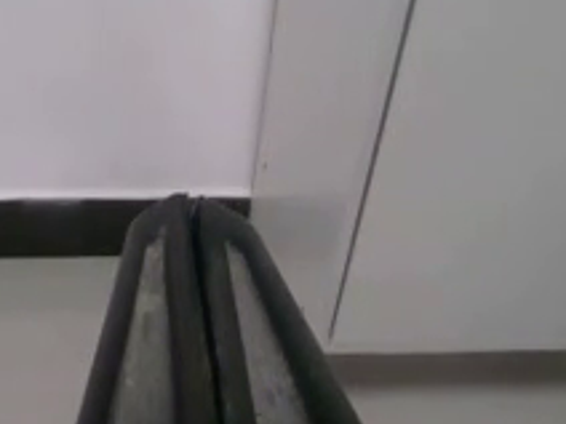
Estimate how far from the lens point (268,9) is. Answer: Point (268,9) sits about 80.8 centimetres away.
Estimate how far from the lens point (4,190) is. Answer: Point (4,190) sits about 85.4 centimetres away.
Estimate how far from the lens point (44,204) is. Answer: Point (44,204) sits about 86.4 centimetres away.
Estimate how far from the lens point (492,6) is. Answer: Point (492,6) sits about 52.7 centimetres away.
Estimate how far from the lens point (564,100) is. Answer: Point (564,100) sits about 58.1 centimetres away.
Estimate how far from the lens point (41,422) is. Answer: Point (41,422) sits about 74.9 centimetres away.
